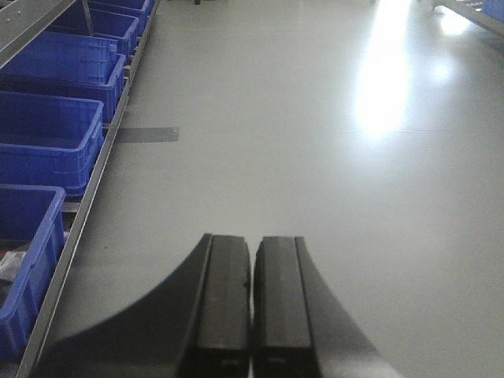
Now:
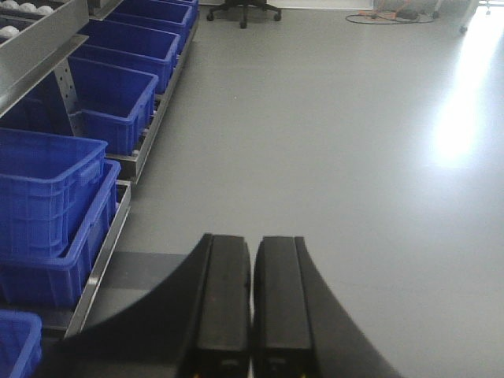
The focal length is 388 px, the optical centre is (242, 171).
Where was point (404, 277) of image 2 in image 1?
[358, 224]
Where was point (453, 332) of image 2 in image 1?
[399, 264]
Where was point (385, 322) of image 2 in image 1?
[342, 259]
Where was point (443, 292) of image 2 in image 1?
[391, 233]
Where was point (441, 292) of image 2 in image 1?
[389, 233]
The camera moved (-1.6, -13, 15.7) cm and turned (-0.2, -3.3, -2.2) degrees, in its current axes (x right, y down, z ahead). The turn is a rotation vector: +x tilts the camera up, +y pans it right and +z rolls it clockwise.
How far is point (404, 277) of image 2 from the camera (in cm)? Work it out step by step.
Match in image 1: (358, 224)
Lens distortion: small
Corrected for the turn = (358, 224) rotated by (0.2, 3.3, 2.2) degrees = (381, 229)
Parallax in y = 229 - 277 = -48 px
Pixels from centre = 229 - 171 = 58 px
Depth = (focal length * move down - pixels from centre * move ahead) / parallax = (388 * (-13) - 58 * 15.7) / (-48) = (-5044 - 910.6) / (-48) = -5954.6 / (-48) = 124.1 cm
